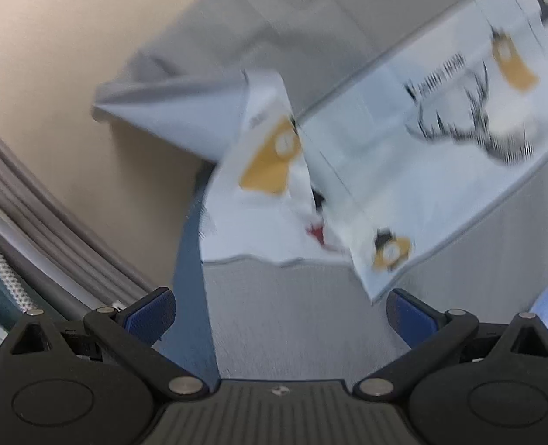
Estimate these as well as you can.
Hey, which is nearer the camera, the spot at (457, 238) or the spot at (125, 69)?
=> the spot at (457, 238)
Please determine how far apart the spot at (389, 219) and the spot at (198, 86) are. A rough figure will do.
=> about 33 cm
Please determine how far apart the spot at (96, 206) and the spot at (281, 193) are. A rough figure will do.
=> about 54 cm
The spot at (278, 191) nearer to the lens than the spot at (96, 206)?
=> yep
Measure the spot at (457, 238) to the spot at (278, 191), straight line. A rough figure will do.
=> about 23 cm
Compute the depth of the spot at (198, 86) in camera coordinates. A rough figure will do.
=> about 41 cm
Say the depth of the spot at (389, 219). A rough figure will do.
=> about 45 cm
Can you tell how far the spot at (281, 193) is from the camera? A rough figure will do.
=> about 40 cm
